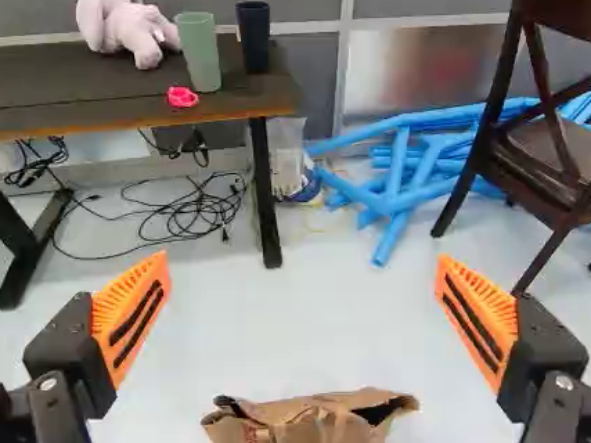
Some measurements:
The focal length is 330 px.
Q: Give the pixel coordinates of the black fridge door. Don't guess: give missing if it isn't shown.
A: missing
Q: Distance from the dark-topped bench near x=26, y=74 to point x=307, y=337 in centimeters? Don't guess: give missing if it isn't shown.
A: Roughly 111.4cm
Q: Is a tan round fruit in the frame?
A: No
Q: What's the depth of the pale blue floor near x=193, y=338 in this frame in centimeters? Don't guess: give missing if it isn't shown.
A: Roughly 104.9cm
